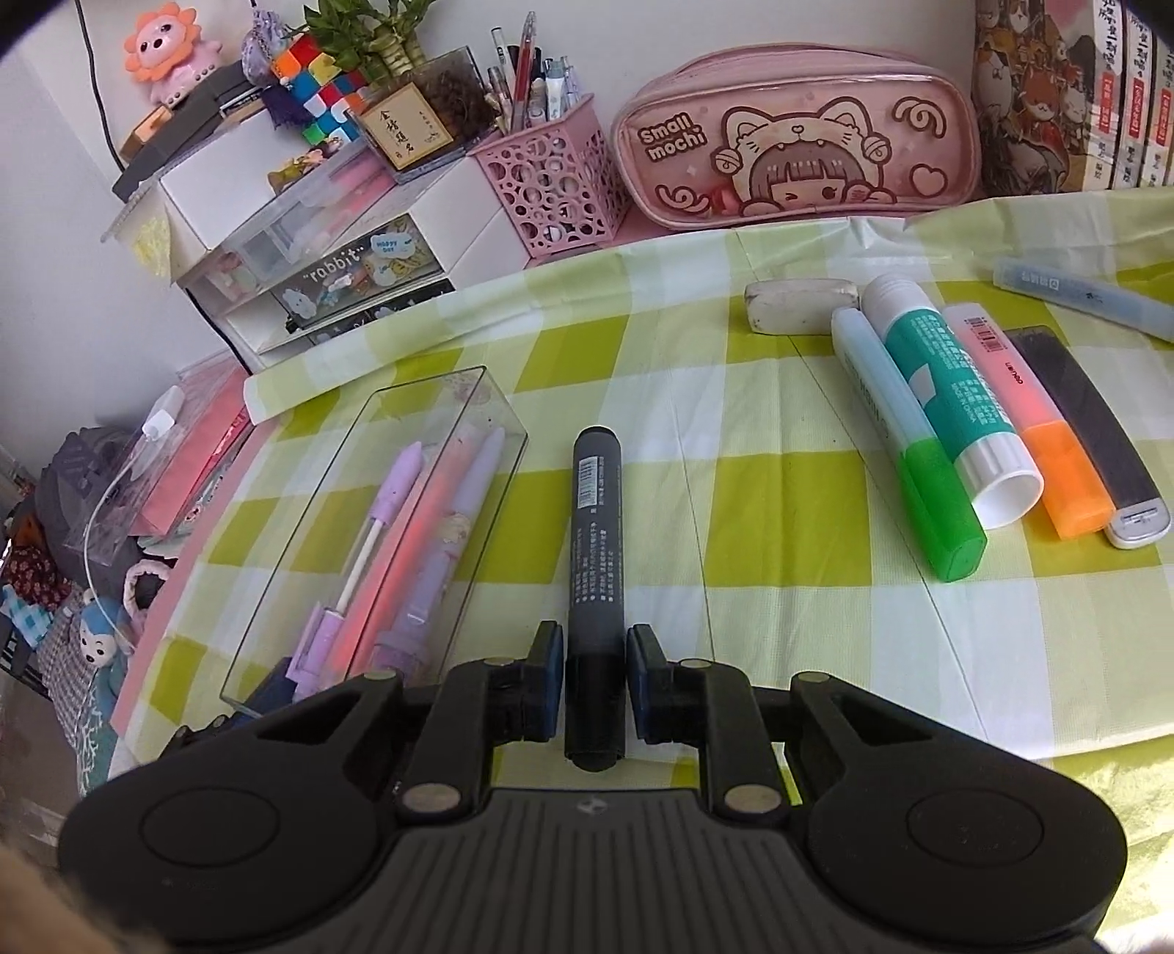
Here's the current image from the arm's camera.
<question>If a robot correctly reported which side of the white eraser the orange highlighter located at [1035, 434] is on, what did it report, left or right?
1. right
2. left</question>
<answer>1</answer>
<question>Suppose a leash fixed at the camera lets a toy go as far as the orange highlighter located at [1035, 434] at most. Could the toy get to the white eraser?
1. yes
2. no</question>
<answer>2</answer>
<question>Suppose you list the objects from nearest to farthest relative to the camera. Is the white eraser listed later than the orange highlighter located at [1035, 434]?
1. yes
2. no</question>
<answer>1</answer>
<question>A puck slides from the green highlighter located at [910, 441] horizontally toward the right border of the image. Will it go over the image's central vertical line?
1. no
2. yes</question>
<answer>1</answer>
